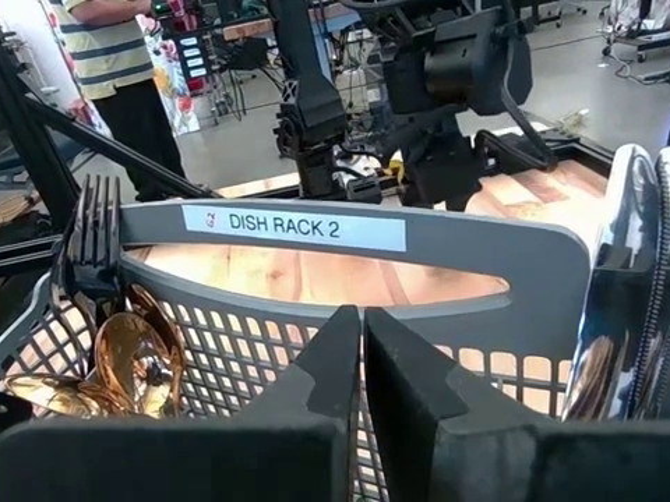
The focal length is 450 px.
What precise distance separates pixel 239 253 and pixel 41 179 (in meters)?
0.29

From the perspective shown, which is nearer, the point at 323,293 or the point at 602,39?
the point at 323,293

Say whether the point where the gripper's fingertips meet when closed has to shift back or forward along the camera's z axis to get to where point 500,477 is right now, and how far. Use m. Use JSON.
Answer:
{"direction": "back", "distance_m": 0.065}

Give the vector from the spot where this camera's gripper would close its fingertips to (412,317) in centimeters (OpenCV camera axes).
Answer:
(2.0, 0.5, 4.9)

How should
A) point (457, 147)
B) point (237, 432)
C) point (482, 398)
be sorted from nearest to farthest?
point (237, 432) → point (482, 398) → point (457, 147)

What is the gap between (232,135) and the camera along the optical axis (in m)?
3.70

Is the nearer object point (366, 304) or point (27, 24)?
point (366, 304)

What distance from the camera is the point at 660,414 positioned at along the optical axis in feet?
0.43

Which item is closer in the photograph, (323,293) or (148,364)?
(148,364)

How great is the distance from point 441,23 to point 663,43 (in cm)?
413.0

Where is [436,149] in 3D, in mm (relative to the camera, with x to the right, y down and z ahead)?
(91, -91, 412)

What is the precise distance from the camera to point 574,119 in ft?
9.14

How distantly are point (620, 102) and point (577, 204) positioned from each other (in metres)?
2.93

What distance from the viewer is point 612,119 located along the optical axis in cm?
269.4

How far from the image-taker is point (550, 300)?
0.14 m

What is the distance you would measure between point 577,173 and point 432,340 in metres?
0.55

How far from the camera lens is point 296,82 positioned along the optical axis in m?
0.57

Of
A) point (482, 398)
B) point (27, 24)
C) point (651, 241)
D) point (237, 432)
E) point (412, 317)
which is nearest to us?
point (237, 432)

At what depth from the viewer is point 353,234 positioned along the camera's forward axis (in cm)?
15.8

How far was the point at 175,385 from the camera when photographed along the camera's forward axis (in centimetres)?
23.1

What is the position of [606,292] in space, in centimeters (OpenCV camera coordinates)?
(7.5, 1.1, 12.8)

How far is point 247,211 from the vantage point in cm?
17.5

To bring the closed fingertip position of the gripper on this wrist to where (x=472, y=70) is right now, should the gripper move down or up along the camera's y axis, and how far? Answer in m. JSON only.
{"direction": "up", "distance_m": 0.154}

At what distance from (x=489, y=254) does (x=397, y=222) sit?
0.03 metres

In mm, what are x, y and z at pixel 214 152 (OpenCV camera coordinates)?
(-919, -747, 3423)

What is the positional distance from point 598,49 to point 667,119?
1923 mm

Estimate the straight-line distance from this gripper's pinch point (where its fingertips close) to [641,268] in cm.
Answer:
7.8
